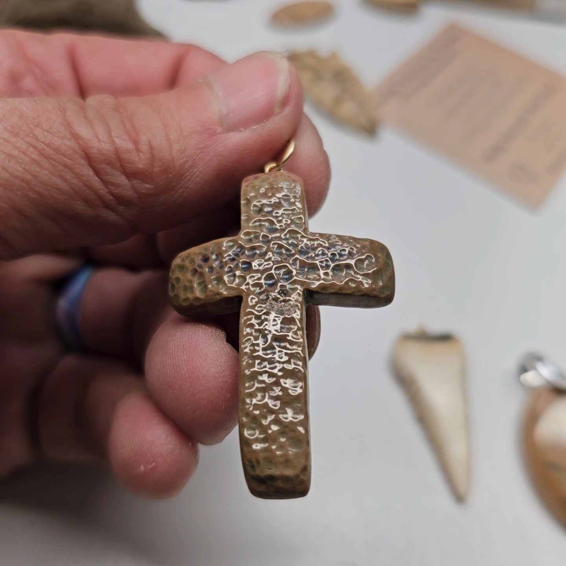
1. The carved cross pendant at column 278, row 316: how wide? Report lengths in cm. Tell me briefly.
roughly 3.6 cm
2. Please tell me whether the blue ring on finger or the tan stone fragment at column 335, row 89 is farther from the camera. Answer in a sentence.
The tan stone fragment sits farther back.
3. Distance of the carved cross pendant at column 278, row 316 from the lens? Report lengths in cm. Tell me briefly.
14.3 cm, roughly.
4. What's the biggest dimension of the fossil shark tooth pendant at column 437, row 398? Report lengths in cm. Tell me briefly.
Somewhere around 4.0 cm.
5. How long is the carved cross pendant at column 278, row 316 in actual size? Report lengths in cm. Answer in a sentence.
I'd guess 5.5 cm.
